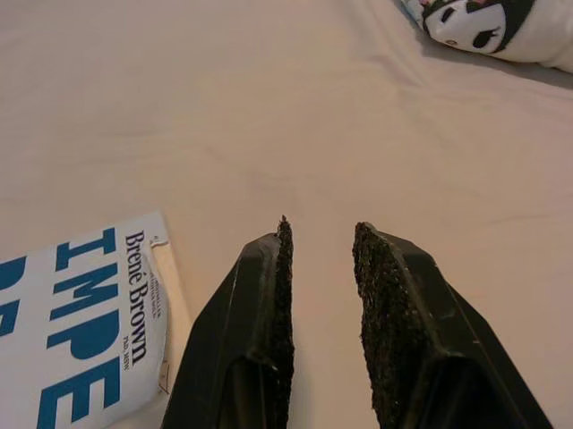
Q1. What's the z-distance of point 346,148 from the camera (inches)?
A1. 11.6

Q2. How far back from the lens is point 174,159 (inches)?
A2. 11.4

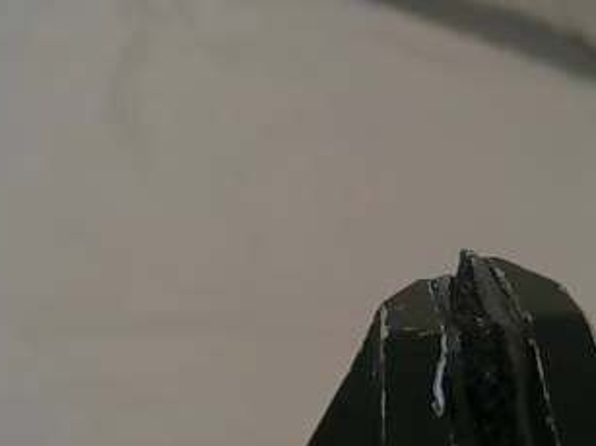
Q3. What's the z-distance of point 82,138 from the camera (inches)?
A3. 13.8

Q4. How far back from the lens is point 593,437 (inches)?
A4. 2.5

